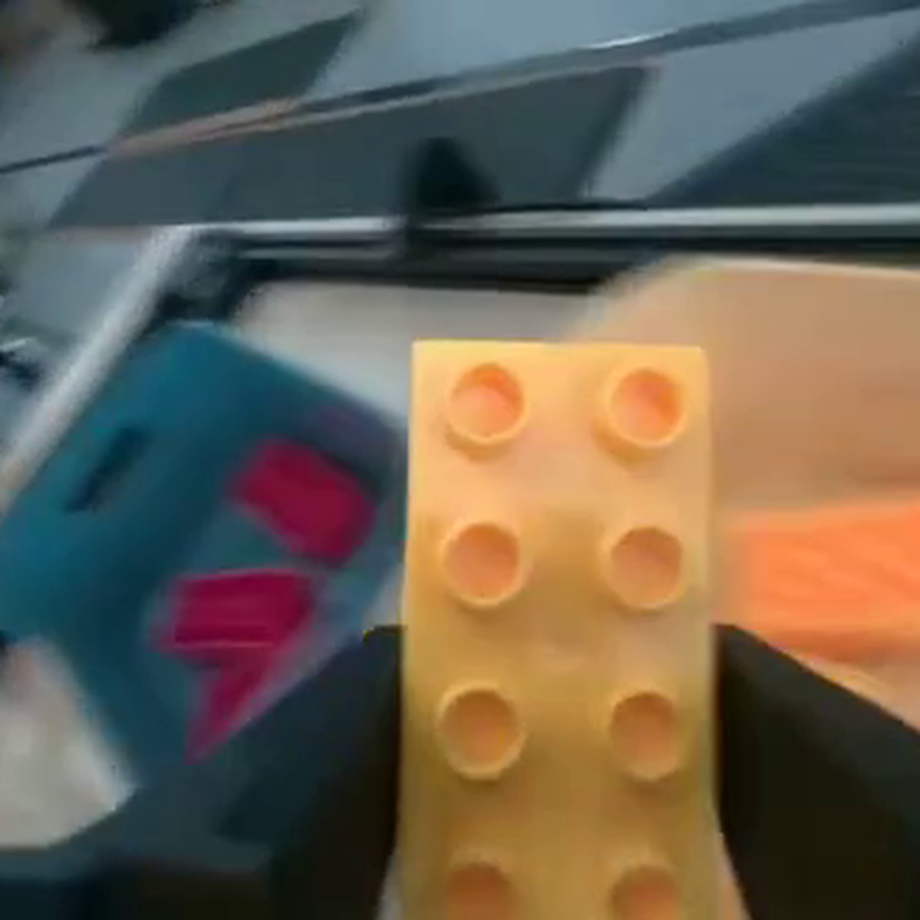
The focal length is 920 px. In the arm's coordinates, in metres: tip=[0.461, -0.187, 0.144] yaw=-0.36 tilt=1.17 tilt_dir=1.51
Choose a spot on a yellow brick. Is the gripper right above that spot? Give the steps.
Yellow brick: pixel (555, 662)
Where the gripper would land: (552, 666)
Gap right in the picture: about 0.007 m
Gap up in the picture: about -0.008 m
Picture right, in the arm's axes = (cos(yaw), sin(yaw)) = (cos(-0.36), sin(-0.36)) = (0.936, -0.352)
Picture up, in the arm's axes = (-sin(yaw), cos(yaw)) = (0.352, 0.936)
Move = gap right * picture right + gap up * picture up = 0.007 * (0.936, -0.352) + (-0.008) * (0.352, 0.936) = (0.004, -0.010) m
Goal = tip + move = (0.461, -0.187) + (0.004, -0.010) = (0.465, -0.197) m
Length of the move = sqrt(0.004^2 + (-0.010)^2) = 0.011 m
Lined up (within 0.02 m)? 0.011 < 0.02, so yes
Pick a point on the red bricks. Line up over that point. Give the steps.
Red bricks: pixel (237, 609)
Where the gripper would land: (552, 666)
Gap right in the picture: about -0.189 m
Gap up in the picture: about 0.142 m
Picture right, in the arm's axes = (cos(yaw), sin(yaw)) = (cos(-0.36), sin(-0.36)) = (0.936, -0.352)
Picture up, in the arm's axes = (-sin(yaw), cos(yaw)) = (0.352, 0.936)
Move = gap right * picture right + gap up * picture up = -0.189 * (0.936, -0.352) + 0.142 * (0.352, 0.936) = (-0.127, 0.199) m
Goal = tip + move = (0.461, -0.187) + (-0.127, 0.199) = (0.334, 0.012) m
Length of the move = sqrt((-0.127)^2 + 0.199^2) = 0.236 m
Lined up before moving (within 0.02 m)? 0.236 >= 0.02, so no
